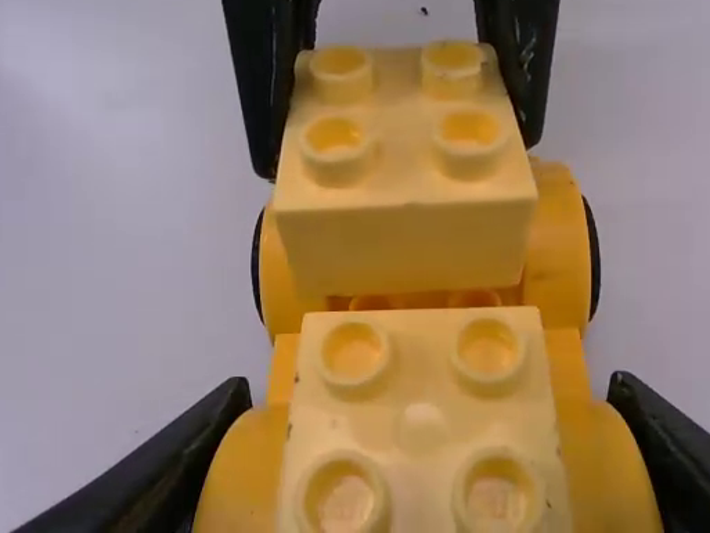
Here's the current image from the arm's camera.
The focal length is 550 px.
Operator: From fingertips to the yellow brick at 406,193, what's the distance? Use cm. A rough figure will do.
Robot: The fingertips are 4 cm from the yellow brick at 406,193.
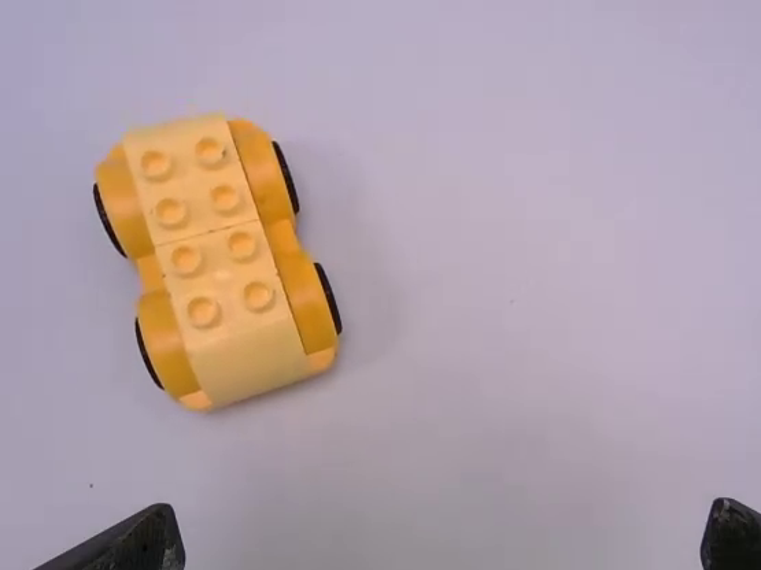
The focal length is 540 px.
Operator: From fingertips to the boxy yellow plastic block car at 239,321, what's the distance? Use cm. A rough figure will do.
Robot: The fingertips are 10 cm from the boxy yellow plastic block car at 239,321.
